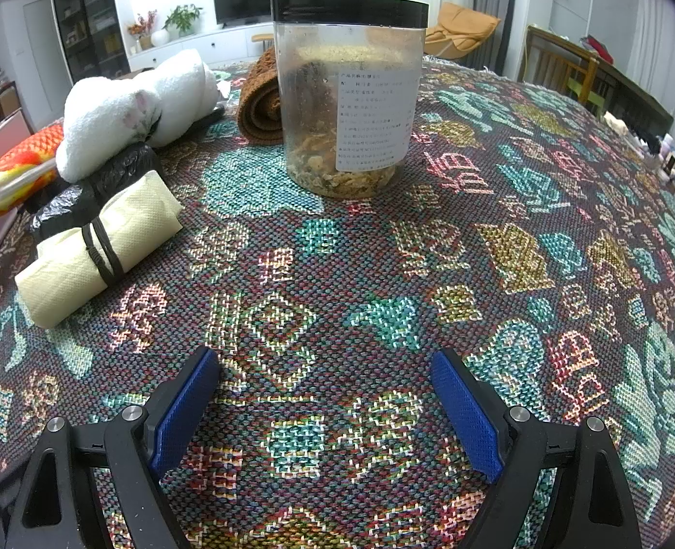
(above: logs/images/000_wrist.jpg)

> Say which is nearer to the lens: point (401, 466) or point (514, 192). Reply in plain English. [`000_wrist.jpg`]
Point (401, 466), I think.
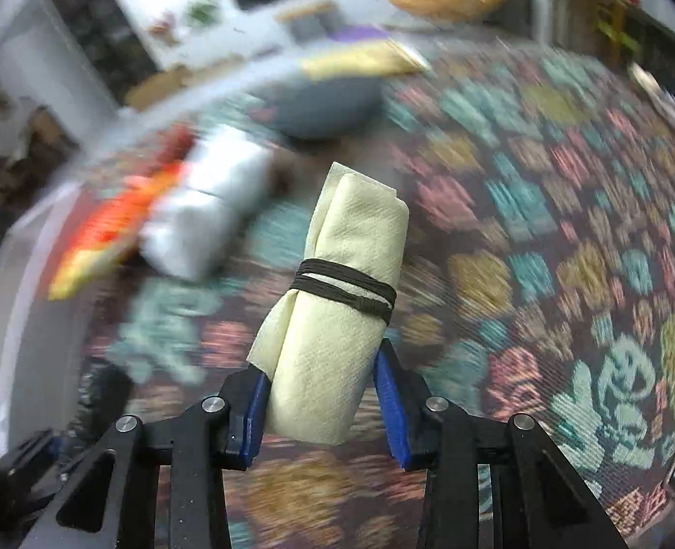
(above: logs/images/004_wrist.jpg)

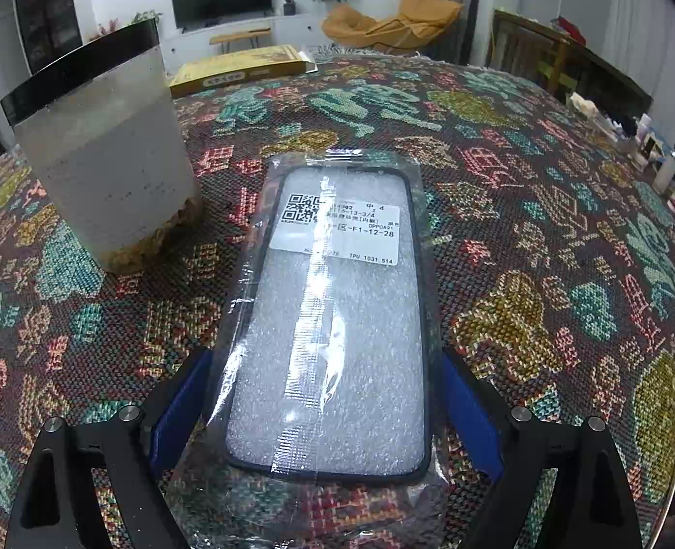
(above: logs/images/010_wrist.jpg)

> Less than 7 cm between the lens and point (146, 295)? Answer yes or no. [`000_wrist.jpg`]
no
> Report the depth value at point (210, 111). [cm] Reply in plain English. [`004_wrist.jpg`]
Somewhere near 44.7 cm.
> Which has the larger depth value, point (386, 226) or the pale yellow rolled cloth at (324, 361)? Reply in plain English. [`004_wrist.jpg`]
Point (386, 226) lies farther out.
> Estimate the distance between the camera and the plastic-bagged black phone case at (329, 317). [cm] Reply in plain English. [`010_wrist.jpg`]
Somewhere near 10.7 cm.
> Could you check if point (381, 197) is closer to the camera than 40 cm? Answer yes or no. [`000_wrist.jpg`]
yes
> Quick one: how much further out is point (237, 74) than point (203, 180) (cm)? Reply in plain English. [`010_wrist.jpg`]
10.1 cm more distance.
